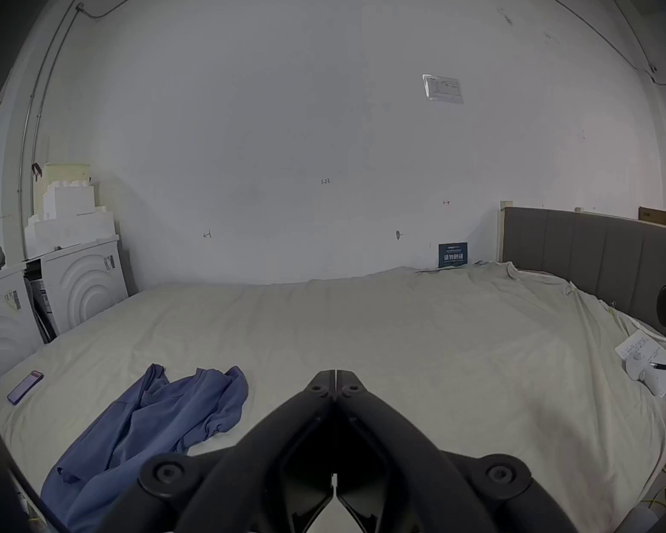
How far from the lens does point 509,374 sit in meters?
0.368

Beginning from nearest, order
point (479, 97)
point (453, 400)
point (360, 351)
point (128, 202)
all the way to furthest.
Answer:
point (453, 400) < point (360, 351) < point (479, 97) < point (128, 202)

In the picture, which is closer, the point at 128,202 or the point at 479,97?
the point at 479,97

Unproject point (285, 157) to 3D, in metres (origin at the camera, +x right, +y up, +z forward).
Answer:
(-0.231, 0.531, 1.088)

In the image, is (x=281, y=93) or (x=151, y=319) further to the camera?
(x=281, y=93)

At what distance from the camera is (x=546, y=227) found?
0.739 metres

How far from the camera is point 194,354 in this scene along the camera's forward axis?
1.741ft

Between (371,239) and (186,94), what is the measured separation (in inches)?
52.29

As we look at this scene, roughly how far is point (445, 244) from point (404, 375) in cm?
93.5

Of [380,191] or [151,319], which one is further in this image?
[380,191]

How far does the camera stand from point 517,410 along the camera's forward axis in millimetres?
284

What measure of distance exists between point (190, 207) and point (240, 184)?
313mm

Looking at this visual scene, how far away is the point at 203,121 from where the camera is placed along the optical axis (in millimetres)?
1027

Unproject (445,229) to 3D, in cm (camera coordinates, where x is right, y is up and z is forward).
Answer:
(58.7, 19.6, 116.9)

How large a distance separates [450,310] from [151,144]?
1.691m

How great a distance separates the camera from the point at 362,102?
3.352 feet

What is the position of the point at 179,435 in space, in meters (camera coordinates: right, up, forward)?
(-0.244, -0.267, 0.271)

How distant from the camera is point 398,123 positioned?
1047 mm

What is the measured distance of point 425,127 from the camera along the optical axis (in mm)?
1048

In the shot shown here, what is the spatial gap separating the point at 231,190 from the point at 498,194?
1.442m

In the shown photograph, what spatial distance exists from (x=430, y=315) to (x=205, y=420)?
61.6 cm

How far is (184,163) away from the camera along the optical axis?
107.9 centimetres

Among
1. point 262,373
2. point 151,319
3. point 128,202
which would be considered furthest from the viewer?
point 128,202
